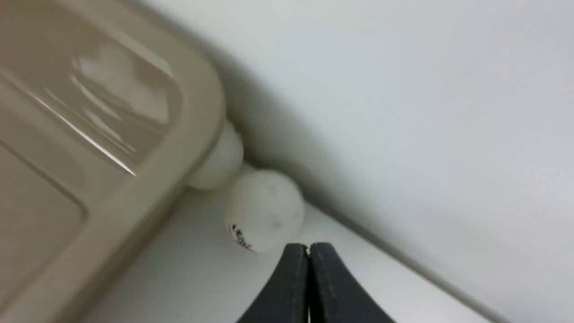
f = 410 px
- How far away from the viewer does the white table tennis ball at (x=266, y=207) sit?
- 0.220 meters or so.
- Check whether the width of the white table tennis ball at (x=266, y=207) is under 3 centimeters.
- No
